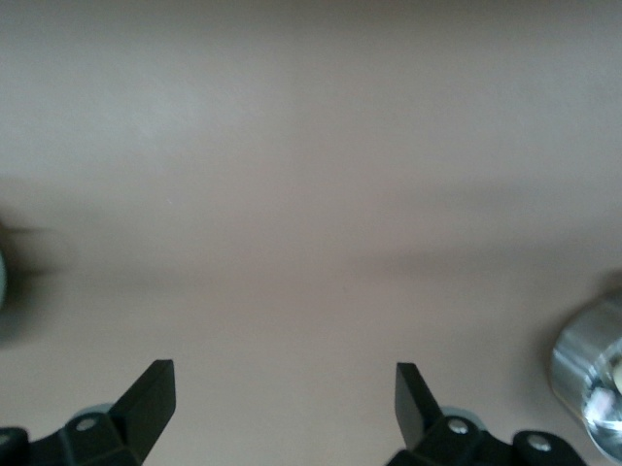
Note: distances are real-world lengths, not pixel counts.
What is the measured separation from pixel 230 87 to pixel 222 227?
18.7 centimetres

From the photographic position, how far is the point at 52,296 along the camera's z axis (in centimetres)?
56.7

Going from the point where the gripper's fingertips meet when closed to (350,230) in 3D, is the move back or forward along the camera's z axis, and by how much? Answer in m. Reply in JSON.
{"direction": "forward", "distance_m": 0.356}

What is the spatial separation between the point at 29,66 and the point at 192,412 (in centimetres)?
55.1

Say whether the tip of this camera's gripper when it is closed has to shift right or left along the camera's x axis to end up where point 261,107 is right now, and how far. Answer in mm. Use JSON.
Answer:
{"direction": "left", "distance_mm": 56}

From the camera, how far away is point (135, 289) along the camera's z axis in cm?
55.9

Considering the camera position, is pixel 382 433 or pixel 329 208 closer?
pixel 329 208

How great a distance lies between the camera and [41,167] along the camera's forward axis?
0.517m

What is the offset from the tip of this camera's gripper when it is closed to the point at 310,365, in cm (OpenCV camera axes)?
(0.6, 14.1, 41.2)

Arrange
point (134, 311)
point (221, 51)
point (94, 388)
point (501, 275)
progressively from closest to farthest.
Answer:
point (221, 51) → point (501, 275) → point (134, 311) → point (94, 388)

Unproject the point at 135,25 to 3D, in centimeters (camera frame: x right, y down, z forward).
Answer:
(-22.4, -26.4, 46.9)

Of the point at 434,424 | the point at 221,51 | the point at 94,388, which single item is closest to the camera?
the point at 434,424

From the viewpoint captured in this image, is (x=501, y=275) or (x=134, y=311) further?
(x=134, y=311)

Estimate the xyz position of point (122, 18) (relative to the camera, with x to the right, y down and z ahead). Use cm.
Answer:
(-24.0, -27.1, 46.8)

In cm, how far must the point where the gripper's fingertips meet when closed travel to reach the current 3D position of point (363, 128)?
38.6

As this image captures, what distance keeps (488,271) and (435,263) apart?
0.246 feet

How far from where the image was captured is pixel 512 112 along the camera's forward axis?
1.554 ft

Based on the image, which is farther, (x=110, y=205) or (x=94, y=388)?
(x=94, y=388)

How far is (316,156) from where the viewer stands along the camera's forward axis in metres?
0.498

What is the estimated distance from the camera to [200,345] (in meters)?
0.576

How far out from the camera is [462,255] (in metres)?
0.522

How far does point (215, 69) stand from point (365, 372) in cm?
48.0

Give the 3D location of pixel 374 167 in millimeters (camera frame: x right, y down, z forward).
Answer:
(81, -89, 498)

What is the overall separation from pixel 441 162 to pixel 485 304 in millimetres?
215

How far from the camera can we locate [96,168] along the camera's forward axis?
517 millimetres

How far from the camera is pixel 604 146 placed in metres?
0.478

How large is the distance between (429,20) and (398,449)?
628 millimetres
